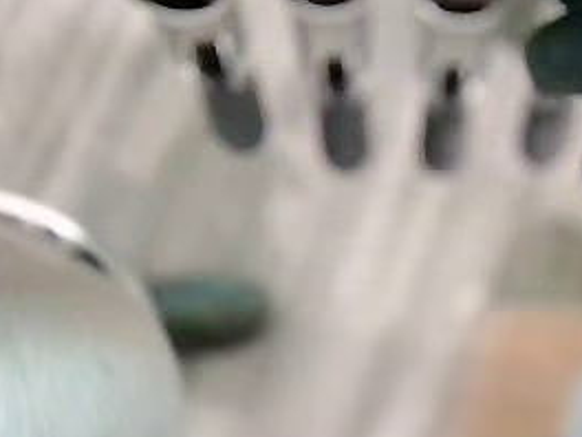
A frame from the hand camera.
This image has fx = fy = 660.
### Tell me how far into the scene the spot at pixel (404, 332) sits, measured from the camera. Measure in cm. Number only.
61.7

### How far is the spot at pixel (84, 34) away from the spot at pixel (435, 164)? Measure in cm. Number only.
47.3

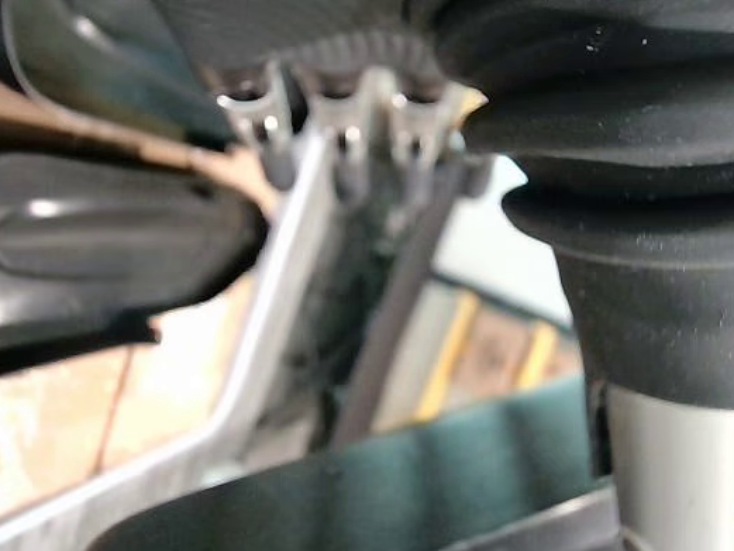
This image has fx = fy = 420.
### Tell me how far into the scene the spot at pixel (630, 282) sits, measured from the camera. Measure in cm. Number only.
6.8

### How far is the spot at pixel (682, 413) away from the spot at pixel (481, 17)? Measure in cm. Number only.
6.9

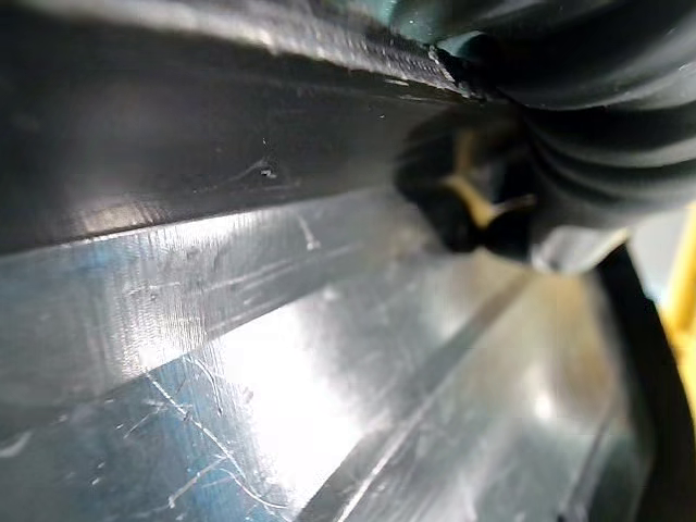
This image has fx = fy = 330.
### Tell me how far into the scene the spot at pixel (103, 57) sits, measured from the camera. Measure in cm. Number only.
4.3

### How far is the spot at pixel (189, 141) away from the spot at pixel (362, 349)? Measure in cm. Number only.
7.5

